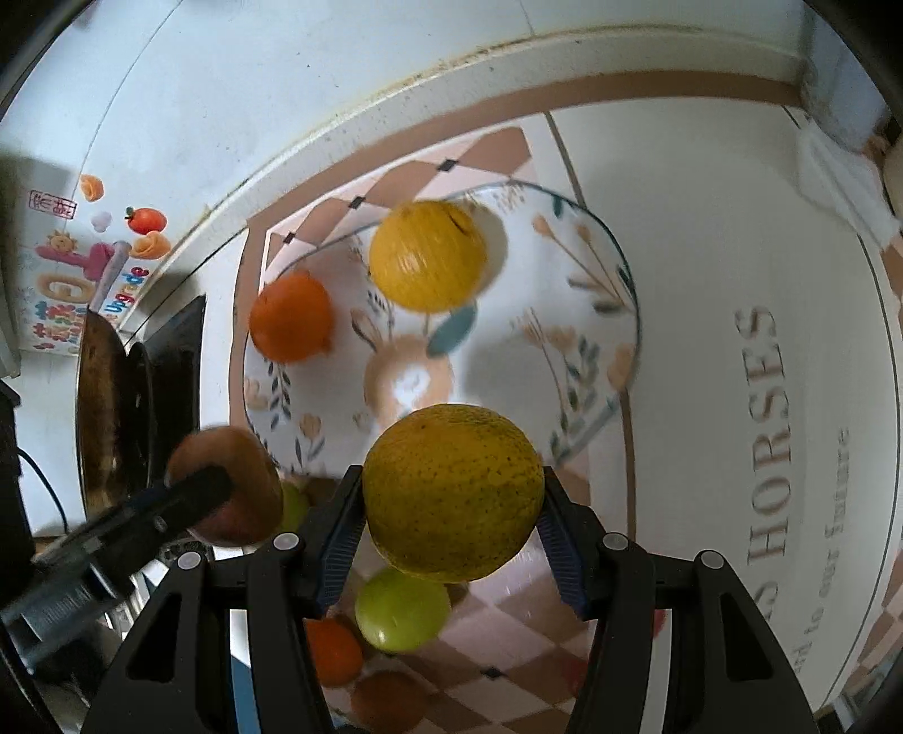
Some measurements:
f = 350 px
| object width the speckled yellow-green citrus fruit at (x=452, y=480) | 5.2 centimetres |
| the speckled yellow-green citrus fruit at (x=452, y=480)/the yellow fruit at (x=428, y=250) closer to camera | The speckled yellow-green citrus fruit |
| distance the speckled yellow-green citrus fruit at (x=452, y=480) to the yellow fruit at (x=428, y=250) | 10.5 centimetres |
